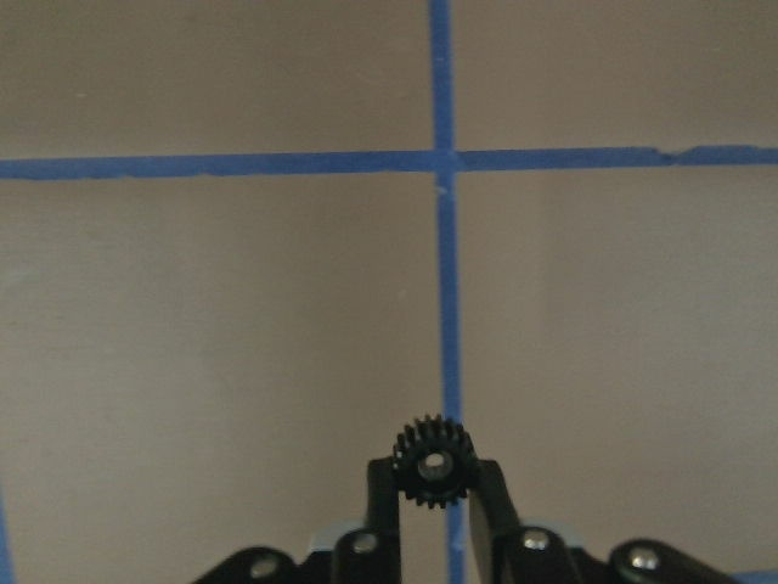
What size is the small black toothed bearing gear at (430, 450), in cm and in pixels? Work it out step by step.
Real size: about 2.2 cm
Edges: (423, 420), (445, 503)
Size in pixels = sqrt((445 - 423)^2 + (503 - 420)^2) = 86 px
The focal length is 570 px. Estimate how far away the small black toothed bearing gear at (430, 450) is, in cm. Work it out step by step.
Distance = focal length * real size / size in pixels = 570 * 2.2 / 86 = 14.6 cm
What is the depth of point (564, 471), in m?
0.300
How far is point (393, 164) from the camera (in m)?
0.272
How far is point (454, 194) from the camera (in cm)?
27.5
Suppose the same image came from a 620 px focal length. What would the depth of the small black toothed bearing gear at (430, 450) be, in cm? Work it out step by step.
Distance = focal length * real size / size in pixels = 620 * 2.2 / 86 = 15.9 cm
